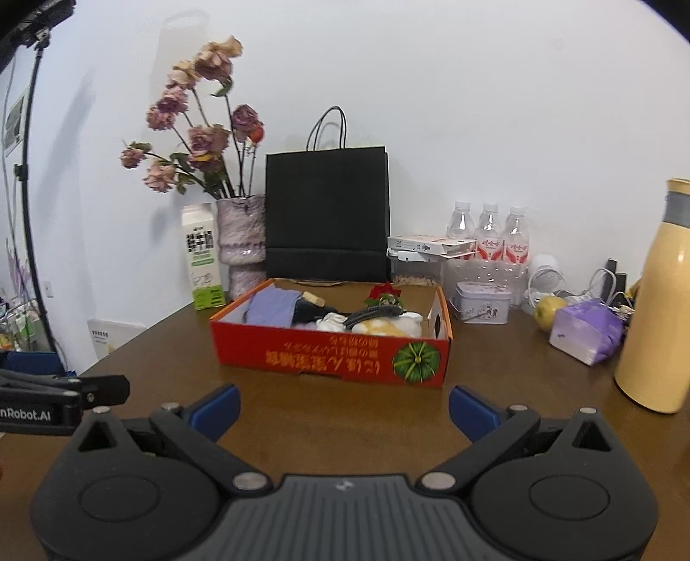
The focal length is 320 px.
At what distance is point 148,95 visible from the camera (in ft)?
2.196

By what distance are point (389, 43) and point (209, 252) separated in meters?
0.631

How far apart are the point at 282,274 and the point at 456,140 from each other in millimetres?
476

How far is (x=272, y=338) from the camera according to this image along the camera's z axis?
0.408 meters

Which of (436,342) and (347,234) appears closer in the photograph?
(436,342)

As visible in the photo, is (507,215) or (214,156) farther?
(507,215)

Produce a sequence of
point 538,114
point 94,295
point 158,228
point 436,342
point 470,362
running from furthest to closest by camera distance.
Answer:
point 94,295, point 158,228, point 538,114, point 470,362, point 436,342

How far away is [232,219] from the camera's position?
0.626 m

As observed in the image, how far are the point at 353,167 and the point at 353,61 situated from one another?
0.298m

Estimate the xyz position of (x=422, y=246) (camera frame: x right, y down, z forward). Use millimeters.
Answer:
(141, -120, 571)

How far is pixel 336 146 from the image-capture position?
65.1 cm

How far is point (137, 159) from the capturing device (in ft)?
1.866

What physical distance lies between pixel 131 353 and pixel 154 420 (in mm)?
519

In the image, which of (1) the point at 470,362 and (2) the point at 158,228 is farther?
(2) the point at 158,228

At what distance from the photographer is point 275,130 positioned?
2.170ft

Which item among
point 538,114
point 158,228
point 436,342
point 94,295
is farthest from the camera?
point 94,295

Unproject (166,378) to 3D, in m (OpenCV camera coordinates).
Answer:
(-0.262, 0.098, 0.408)

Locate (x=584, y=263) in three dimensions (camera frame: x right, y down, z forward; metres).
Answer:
(0.573, -0.116, 0.607)

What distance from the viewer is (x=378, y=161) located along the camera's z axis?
537 millimetres

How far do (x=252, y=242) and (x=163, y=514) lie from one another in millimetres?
657

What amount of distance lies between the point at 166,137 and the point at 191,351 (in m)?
0.659

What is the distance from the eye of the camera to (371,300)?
48.4 cm

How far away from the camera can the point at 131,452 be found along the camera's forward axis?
5.6 centimetres
